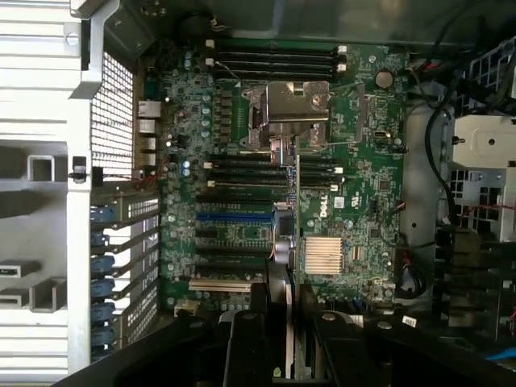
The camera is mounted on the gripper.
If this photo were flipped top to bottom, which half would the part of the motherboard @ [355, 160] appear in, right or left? right
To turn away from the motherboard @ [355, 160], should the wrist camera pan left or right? left
